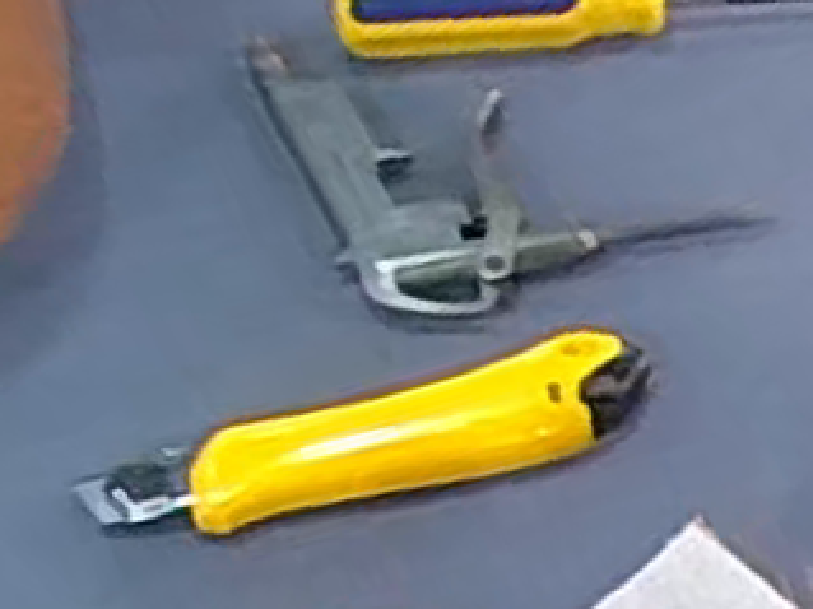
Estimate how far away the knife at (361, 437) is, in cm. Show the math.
Edges: (97, 524), (648, 368)
Physical size parallel to the image plane ≈ 17.2 cm
Apparent size = √((648 - 97)² + (524 - 368)²) = 573 px
Focal length ≈ 1950 px
Depth = focal length · physical size / apparent size = 1950 · 17.2 / 573 = 58.5 cm
